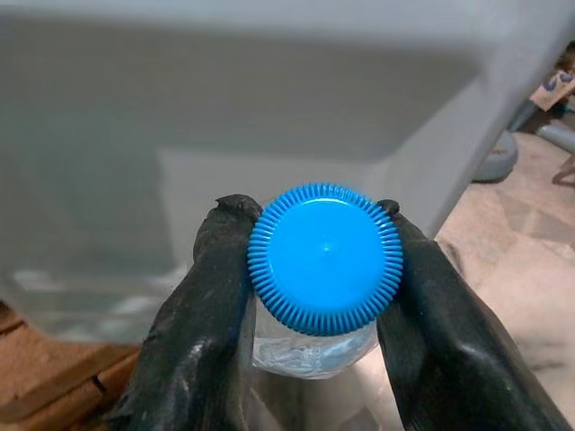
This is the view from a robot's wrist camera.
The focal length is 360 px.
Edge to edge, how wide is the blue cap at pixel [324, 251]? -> Approx. 3.1 centimetres
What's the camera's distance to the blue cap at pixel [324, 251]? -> Approx. 7.3 centimetres
